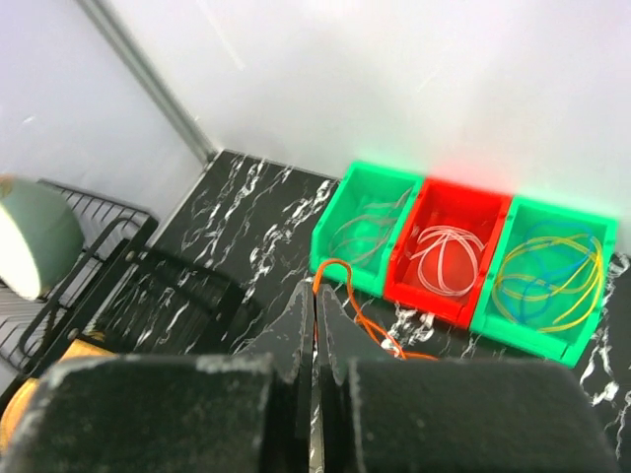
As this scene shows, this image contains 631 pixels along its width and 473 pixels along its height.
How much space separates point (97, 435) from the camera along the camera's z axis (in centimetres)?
3.0

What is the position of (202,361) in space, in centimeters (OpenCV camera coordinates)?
(-1.1, 1.1, 3.6)

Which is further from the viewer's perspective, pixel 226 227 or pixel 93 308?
pixel 226 227

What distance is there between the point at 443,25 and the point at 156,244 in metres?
0.618

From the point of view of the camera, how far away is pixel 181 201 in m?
0.790

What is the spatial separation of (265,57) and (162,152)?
1.186 ft

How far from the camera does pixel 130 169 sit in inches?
28.67

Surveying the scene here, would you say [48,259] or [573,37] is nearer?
[573,37]

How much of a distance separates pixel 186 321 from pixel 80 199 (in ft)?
0.825

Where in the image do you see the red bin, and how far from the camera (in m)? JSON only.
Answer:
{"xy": [493, 212], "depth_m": 0.546}

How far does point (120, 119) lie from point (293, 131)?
1.027 ft

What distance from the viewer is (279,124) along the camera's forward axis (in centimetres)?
64.6

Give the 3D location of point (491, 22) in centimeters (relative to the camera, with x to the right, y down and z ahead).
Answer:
(15.4, -19.5, 34.1)

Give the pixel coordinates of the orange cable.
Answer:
(359, 313)

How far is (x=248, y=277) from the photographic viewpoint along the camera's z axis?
2.149ft

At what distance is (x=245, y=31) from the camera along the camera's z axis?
49.1 cm

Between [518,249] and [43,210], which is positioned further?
[518,249]

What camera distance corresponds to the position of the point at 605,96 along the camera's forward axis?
34.9 cm

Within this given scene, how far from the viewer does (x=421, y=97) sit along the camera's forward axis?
450mm
